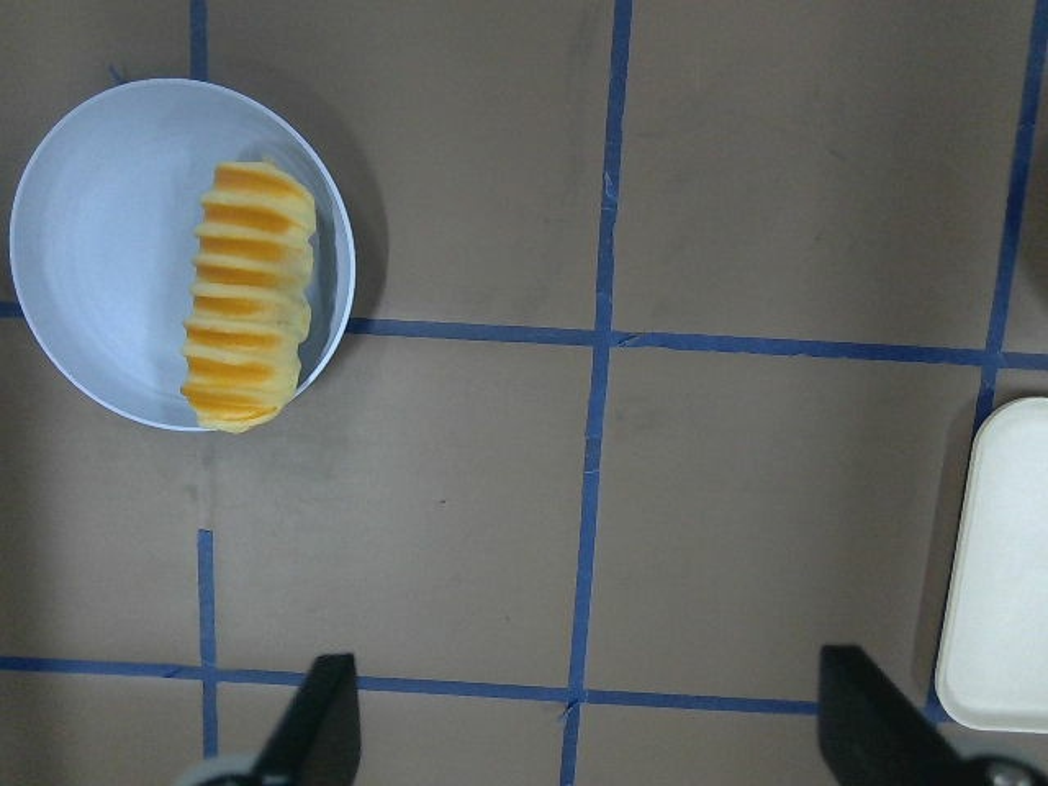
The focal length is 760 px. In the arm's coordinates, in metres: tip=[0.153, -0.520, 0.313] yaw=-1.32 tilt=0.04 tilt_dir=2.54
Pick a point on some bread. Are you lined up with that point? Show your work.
Bread: pixel (249, 323)
Spot straight below the gripper: (562, 426)
Gap right in the picture ≈ -0.171 m
Gap up in the picture ≈ 0.069 m
Picture right, in the arm's axes = (cos(yaw), sin(yaw)) = (cos(-1.32), sin(-1.32)) = (0.248, -0.969)
Picture up, in the arm's axes = (-sin(yaw), cos(yaw)) = (0.969, 0.248)
Move = gap right × picture right + gap up × picture up = -0.171 × (0.248, -0.969) + 0.069 × (0.969, 0.248) = (0.024, 0.183) m
Target = tip + move = (0.153, -0.520) + (0.024, 0.183) = (0.177, -0.337) m
Length of the move = √(0.024² + 0.183²) = 0.185 m
Lined up (within 0.02 m)? 0.185 ≥ 0.02, so no
